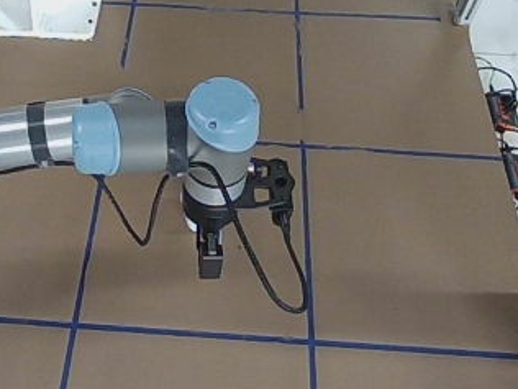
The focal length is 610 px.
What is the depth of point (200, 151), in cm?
62.1
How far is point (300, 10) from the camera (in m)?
1.466
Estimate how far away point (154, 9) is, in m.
1.470
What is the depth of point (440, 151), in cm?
123.0
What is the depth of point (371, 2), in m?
1.497
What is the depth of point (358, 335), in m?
1.014
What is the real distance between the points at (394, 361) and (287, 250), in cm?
25.4
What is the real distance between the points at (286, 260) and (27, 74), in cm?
70.2
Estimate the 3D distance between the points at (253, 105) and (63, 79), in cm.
81.7
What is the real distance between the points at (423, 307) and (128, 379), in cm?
51.5
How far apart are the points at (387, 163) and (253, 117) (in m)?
0.701
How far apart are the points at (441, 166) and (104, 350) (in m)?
0.744
